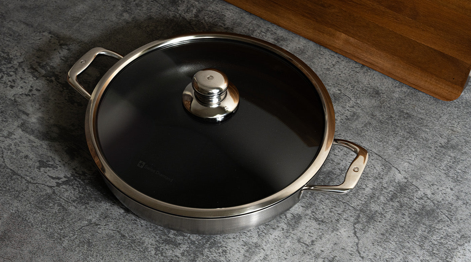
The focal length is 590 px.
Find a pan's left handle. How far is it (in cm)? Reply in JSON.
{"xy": [83, 66], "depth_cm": 84.0}
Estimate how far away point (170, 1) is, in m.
1.092
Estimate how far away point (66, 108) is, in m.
0.912
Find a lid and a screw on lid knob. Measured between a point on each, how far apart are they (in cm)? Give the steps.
Lid: at (213, 142), depth ≈ 76.0 cm
Screw on lid knob: at (210, 96), depth ≈ 76.6 cm
Gap across the image ≈ 5.9 cm
Depth gap = 76.6 - 76.0 = 0.6 cm
Distance = √(gap across the image² + depth gap²) = √(5.9² + 0.6²) = 5.9 cm
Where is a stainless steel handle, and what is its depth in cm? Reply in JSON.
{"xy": [350, 172], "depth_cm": 75.8}
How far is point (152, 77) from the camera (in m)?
0.824
